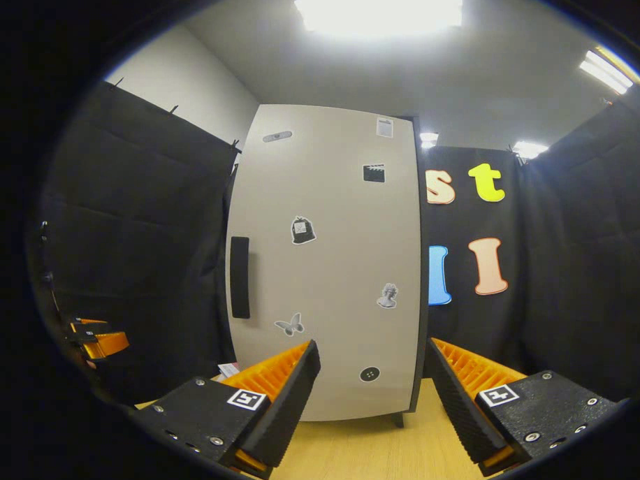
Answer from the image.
the spot at pixel (x=460, y=295) depth estimate: 792 mm
the spot at pixel (x=400, y=267) depth (from camera): 380 mm
measured depth of the spot at pixel (x=302, y=359): 125 mm
the spot at pixel (x=520, y=336) camera depth: 596 mm
distance between the spot at pixel (x=302, y=359) and the spot at pixel (x=400, y=267): 302 mm
the spot at pixel (x=443, y=217) range from camera: 932 mm
